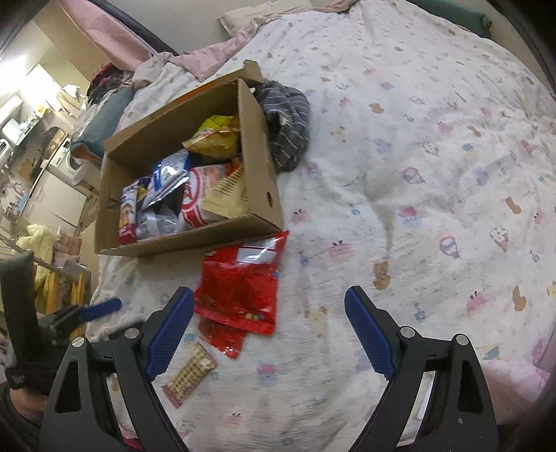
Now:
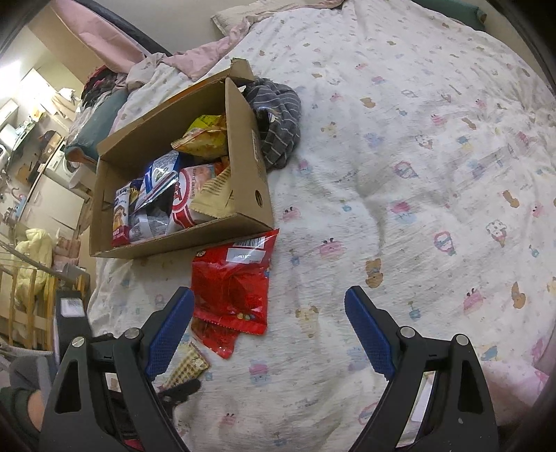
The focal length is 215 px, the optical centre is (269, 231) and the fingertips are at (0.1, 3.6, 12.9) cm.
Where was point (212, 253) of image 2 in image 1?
[223, 253]
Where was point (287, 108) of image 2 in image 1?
[297, 111]
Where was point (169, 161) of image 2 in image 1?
[178, 160]
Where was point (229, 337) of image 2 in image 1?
[236, 337]
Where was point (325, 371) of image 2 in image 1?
[332, 371]
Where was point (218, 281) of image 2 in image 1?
[227, 281]
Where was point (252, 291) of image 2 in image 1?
[262, 292]
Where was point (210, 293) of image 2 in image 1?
[219, 293]
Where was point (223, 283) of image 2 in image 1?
[233, 283]
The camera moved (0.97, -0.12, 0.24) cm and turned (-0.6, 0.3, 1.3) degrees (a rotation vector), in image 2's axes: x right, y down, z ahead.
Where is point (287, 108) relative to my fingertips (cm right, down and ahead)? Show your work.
Same point in image 1: (297, 111)
Lens distortion: too large to triangulate
Depth by eye ≈ 27.8 cm
Right of the camera ≈ 2.6 cm
Down from the camera ≈ -18.1 cm
From the fingertips = (right, down, depth) − fingertips = (2.6, -18.1, 27.8) − (0.1, 3.6, 12.9) = (2.5, -21.7, 14.9) cm
Between the fingers? no
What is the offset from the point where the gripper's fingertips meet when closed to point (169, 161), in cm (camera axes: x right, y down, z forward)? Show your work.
Same point in image 1: (178, 160)
Lens distortion: too large to triangulate
Depth by eye ≈ 26.0 cm
Right of the camera ≈ -13.7 cm
Down from the camera ≈ -9.6 cm
From the fingertips = (right, down, depth) − fingertips = (-13.7, -9.6, 26.0) − (0.1, 3.6, 12.9) = (-13.8, -13.2, 13.1) cm
Between the fingers? no
